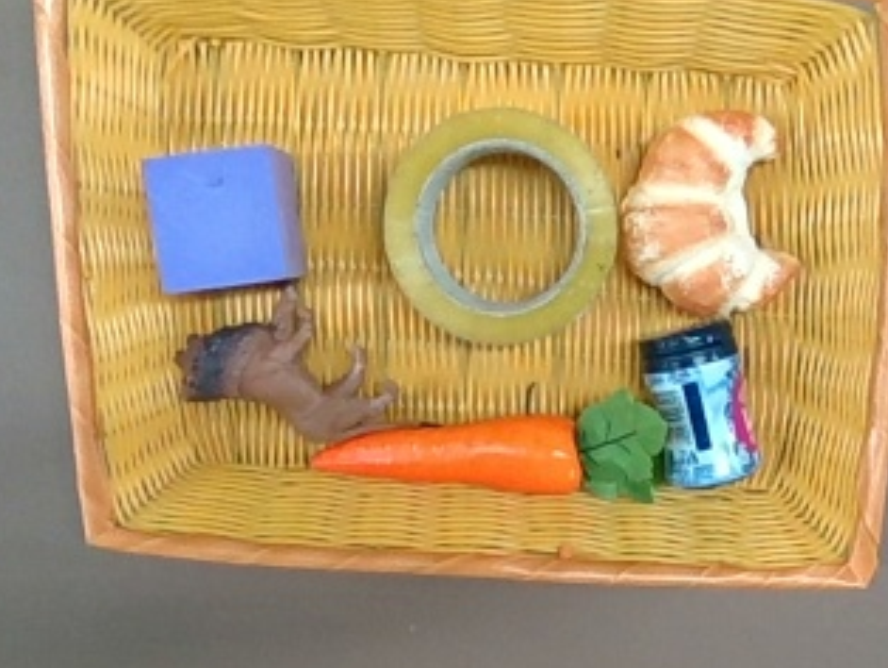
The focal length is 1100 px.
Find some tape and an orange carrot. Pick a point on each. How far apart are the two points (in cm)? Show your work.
Tape: pixel (482, 134), depth ≈ 52.6 cm
Orange carrot: pixel (527, 454), depth ≈ 56.3 cm
Difference across the image ≈ 15.4 cm
Depth difference = 56.3 - 52.6 = 3.7 cm
Straight-line distance = sqrt(difference across the image^2 + depth difference^2) = sqrt(15.4^2 + 3.7^2) = 15.8 cm
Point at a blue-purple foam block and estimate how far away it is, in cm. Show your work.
Pixel: (219, 205)
Opposite edges: (152, 226), (295, 209)
Span in pixels = sqrt((295 - 152)^2 + (226 - 209)^2) = 144 px
True span ≈ 6.7 cm
Distance = focal length * true span / span in pixels = 1100 * 6.7 / 144 = 51.2 cm
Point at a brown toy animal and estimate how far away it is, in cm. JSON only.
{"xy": [244, 360], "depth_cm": 55.4}
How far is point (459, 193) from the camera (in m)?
0.564
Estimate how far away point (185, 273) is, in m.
0.513
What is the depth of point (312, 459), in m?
0.582
